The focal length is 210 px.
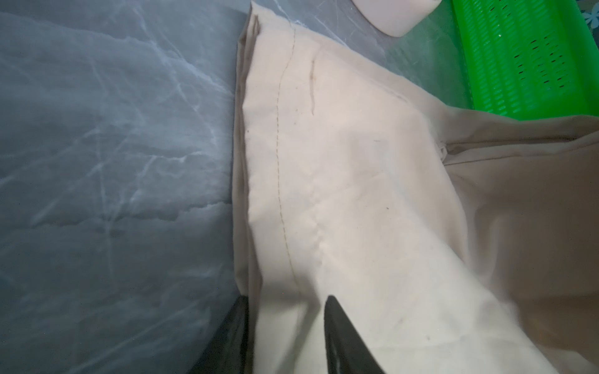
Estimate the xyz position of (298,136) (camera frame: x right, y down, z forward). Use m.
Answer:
(0.006, -0.028, 0.116)

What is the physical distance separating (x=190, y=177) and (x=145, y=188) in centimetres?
1.8

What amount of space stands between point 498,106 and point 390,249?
0.272 meters

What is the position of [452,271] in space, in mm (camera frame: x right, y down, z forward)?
(108, 50, 136)

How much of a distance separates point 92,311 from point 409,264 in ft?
0.493

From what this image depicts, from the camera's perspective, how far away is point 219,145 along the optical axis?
0.109 m

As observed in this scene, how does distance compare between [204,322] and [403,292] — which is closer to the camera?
[204,322]

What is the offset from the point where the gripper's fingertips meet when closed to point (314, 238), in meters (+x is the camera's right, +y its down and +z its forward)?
(0.015, -0.027, 0.016)

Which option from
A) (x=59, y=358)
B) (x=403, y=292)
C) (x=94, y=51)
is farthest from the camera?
(x=403, y=292)

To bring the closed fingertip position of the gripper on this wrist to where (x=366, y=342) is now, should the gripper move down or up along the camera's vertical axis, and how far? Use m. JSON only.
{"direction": "down", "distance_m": 0.025}

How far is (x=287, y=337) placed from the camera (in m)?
0.093

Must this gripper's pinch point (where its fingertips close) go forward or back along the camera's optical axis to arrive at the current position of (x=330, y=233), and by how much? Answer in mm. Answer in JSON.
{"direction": "forward", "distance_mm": 19}

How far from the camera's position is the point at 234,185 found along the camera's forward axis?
0.354ft

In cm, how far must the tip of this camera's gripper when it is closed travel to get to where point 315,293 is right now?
1.7

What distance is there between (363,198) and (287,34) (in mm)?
97

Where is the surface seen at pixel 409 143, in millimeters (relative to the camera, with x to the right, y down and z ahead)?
(98, -34, 167)

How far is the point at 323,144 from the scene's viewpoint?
4.81 inches

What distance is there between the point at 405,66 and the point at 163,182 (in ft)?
0.825

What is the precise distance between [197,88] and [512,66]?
13.88 inches

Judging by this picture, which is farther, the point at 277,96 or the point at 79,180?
the point at 277,96

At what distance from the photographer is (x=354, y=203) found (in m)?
0.122

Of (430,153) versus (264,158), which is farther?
(430,153)

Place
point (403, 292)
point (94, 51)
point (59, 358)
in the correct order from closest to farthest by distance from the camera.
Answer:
point (59, 358)
point (94, 51)
point (403, 292)

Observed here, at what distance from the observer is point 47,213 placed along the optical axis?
0.245ft

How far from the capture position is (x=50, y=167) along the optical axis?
7.8 centimetres

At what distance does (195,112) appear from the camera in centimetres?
10.7

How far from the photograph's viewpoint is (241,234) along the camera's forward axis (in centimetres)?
10.5
